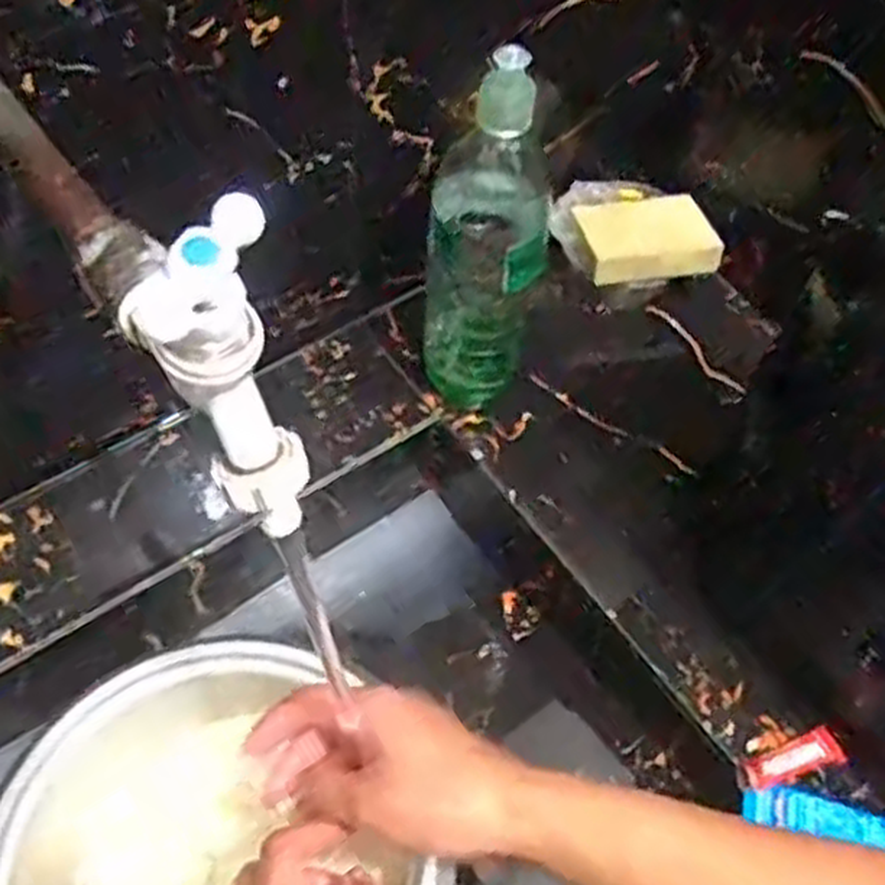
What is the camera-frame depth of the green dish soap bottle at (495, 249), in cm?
61.5
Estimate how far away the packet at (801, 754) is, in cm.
56.8
